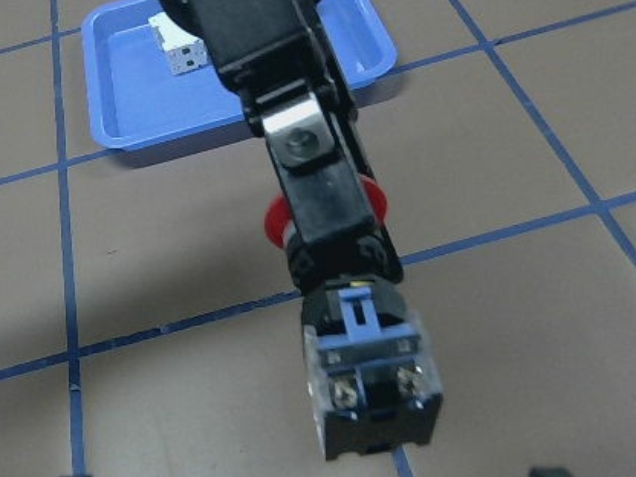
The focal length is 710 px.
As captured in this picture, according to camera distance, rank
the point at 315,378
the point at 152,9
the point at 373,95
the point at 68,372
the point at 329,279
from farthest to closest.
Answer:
the point at 152,9 > the point at 373,95 > the point at 68,372 > the point at 329,279 > the point at 315,378

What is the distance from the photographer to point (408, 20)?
82.5cm

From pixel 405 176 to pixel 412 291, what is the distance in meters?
0.129

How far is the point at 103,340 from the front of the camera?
2.007 ft

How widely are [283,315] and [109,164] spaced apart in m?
0.275

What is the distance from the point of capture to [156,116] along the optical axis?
777 millimetres

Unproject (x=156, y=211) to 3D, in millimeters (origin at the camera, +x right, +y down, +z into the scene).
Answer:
(-160, -27, 694)

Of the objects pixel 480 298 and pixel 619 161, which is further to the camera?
pixel 619 161

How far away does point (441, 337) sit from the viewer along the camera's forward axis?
58.2 centimetres

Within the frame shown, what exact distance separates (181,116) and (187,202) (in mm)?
127

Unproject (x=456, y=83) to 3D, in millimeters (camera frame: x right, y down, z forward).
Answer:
(143, -162, 756)

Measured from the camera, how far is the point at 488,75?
2.483ft

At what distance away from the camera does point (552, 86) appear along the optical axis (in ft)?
2.417

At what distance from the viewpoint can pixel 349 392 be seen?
0.176 meters

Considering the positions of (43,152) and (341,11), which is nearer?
(43,152)

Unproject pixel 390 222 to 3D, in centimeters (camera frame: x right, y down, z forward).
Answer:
(6.6, -1.5, 65.6)

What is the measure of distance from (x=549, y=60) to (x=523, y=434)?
41.0 centimetres

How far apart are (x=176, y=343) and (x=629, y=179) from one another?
0.424 m

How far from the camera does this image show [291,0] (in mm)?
216

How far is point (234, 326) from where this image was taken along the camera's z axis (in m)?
0.607

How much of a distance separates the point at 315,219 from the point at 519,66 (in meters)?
0.609

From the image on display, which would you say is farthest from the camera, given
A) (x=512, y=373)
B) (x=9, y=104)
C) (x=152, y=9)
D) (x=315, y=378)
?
(x=152, y=9)

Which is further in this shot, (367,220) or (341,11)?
(341,11)
